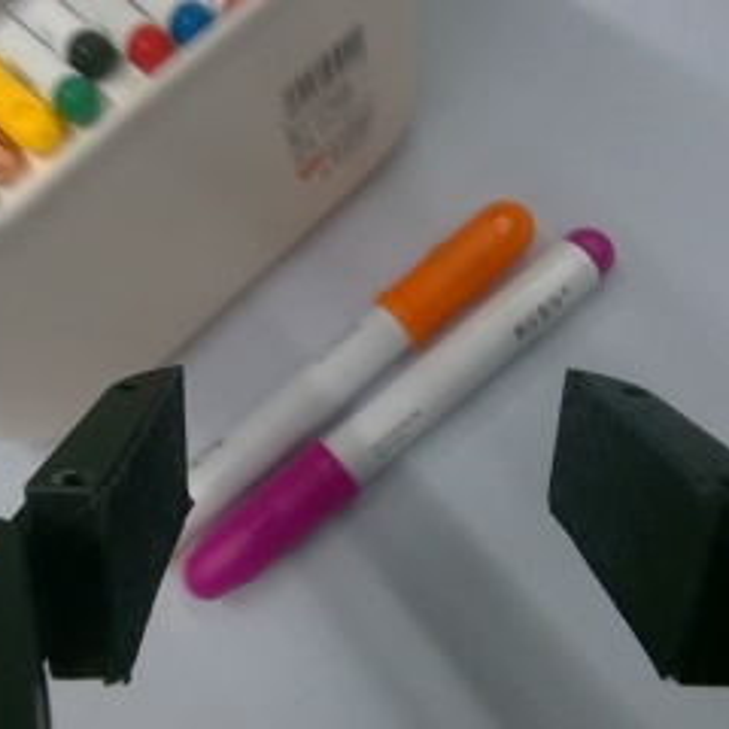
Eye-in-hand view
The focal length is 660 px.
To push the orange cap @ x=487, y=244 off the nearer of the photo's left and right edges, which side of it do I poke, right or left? left
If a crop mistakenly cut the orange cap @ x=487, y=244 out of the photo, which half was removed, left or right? right
